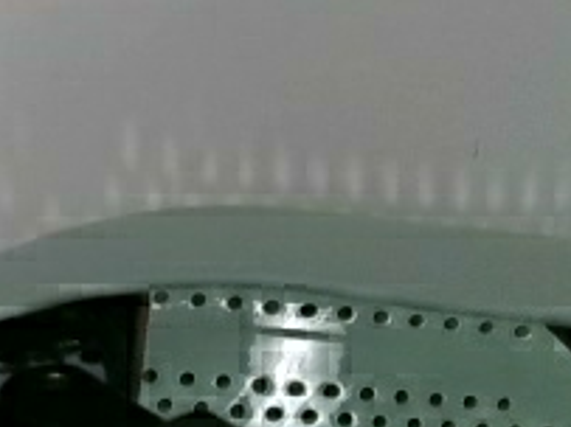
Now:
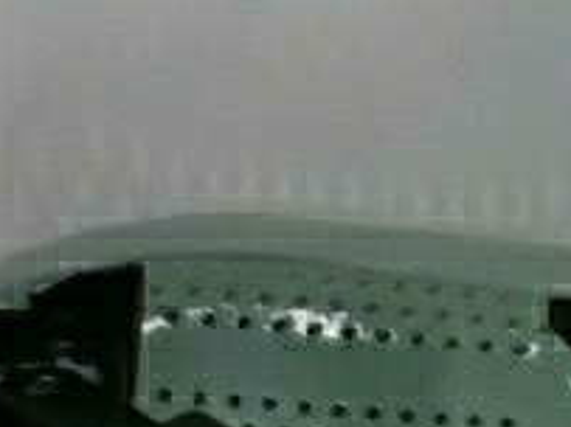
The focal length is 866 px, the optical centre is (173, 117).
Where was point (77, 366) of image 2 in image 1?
on the gripper
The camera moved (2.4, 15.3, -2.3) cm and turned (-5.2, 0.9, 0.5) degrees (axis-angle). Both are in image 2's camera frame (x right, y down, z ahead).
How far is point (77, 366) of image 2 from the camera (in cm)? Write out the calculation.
Same point in image 1: it moves with the camera, so can't triangulate
Depth by eye ≈ 11.3 cm
